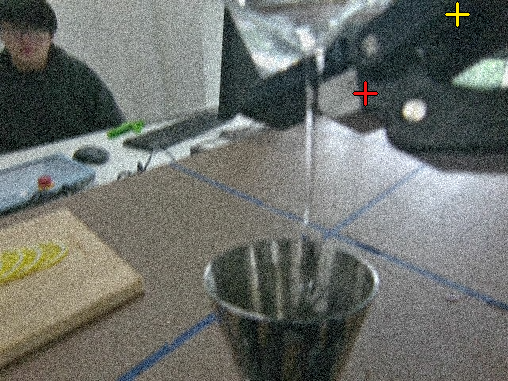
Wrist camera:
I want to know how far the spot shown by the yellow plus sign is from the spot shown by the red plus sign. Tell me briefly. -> About 24 millimeters apart.
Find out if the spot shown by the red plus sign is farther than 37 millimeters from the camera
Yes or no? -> Yes
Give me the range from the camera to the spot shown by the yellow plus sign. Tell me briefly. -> Maybe 77 millimeters.
